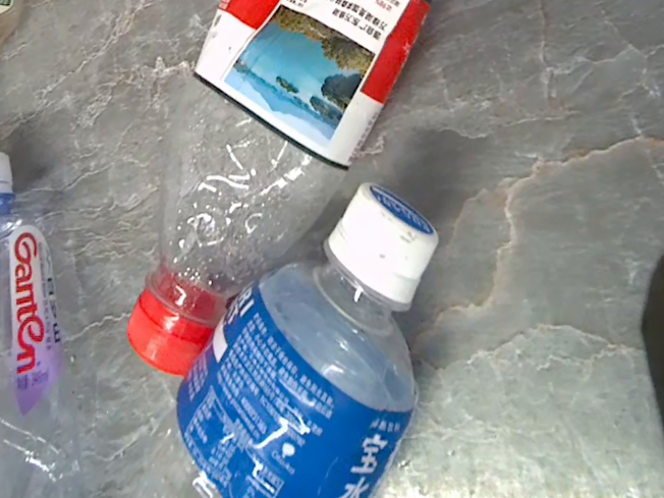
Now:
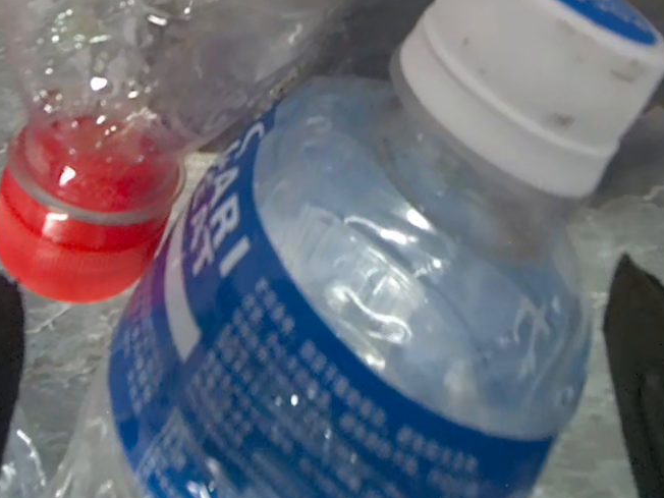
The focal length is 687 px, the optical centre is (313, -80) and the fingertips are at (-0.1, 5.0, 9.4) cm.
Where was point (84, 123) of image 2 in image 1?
[187, 275]
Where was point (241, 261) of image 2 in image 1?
[249, 309]
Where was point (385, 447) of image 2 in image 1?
[295, 384]
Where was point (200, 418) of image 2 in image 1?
[222, 388]
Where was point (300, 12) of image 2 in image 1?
[294, 224]
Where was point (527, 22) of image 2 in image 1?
[371, 216]
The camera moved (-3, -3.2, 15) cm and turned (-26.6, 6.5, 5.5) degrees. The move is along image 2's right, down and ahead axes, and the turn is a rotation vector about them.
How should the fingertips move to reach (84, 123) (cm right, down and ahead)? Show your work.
In image 1: (187, 275)
Lens distortion: small, but non-square pixels can throw off triangulation
Depth: about 11.0 cm
Right of the camera: about -3.7 cm
Down from the camera: about 3.1 cm
From the fingertips = (right, down, depth) - fingertips = (-3.7, 3.1, 11.0) - (-0.1, 5.0, 9.4) = (-3.6, -1.9, 1.6) cm
Would closing now pinch that exact spot? no
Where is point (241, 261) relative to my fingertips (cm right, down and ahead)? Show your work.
In image 1: (249, 309)
Lens distortion: small, but non-square pixels can throw off triangulation
Depth: about 8.9 cm
Right of the camera: about -0.9 cm
Down from the camera: about 4.1 cm
From the fingertips = (right, down, depth) - fingertips = (-0.9, 4.1, 8.9) - (-0.1, 5.0, 9.4) = (-0.8, -0.9, -0.5) cm
Would closing now pinch that exact spot? maybe
